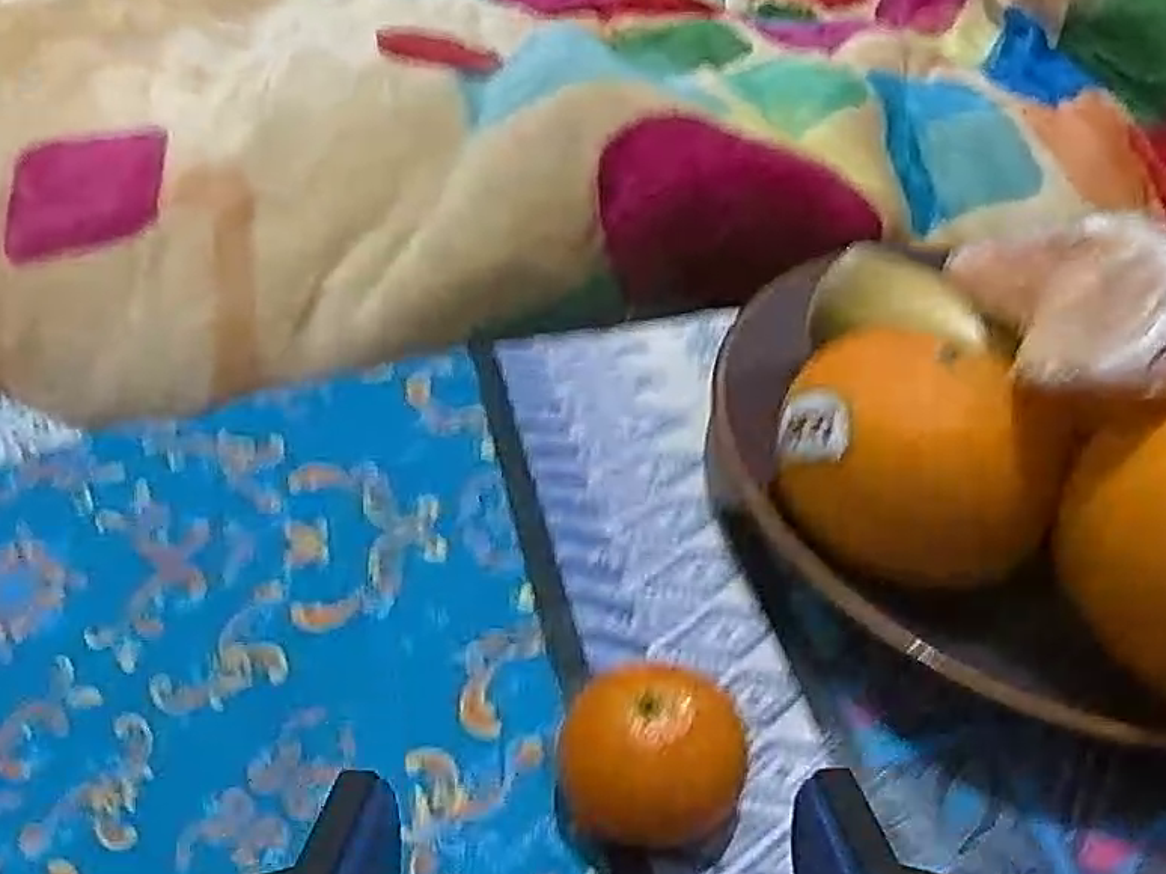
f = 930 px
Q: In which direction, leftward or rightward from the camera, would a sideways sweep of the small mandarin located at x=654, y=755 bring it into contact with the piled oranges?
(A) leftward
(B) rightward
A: B
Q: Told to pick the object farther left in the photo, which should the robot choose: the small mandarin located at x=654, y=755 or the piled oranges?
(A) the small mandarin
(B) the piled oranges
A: A
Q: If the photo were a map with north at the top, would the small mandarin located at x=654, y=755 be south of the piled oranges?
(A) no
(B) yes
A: B
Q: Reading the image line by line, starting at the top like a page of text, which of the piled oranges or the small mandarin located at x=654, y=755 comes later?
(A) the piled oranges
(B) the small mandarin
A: B
